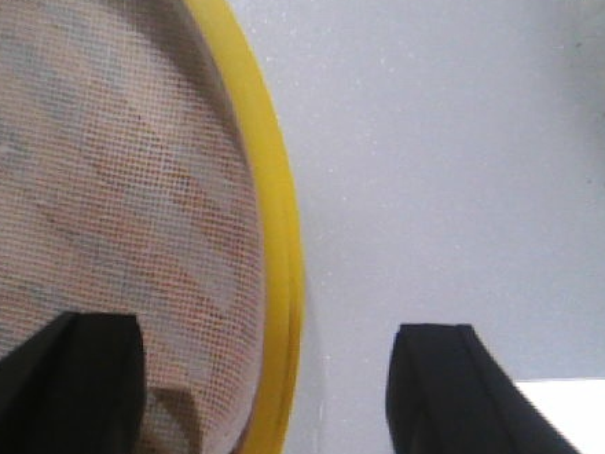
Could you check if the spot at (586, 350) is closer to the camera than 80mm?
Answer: No
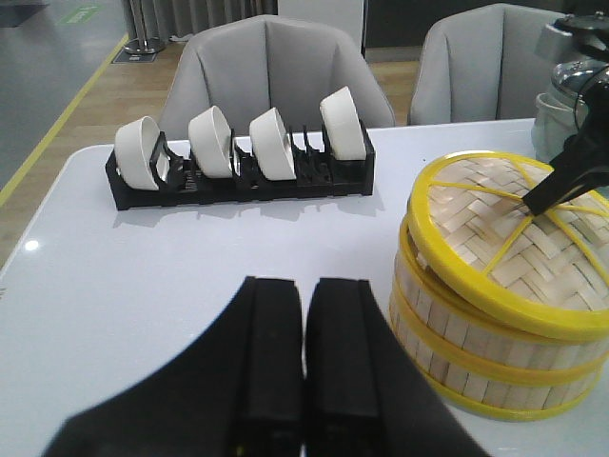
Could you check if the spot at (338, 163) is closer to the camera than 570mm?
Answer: No
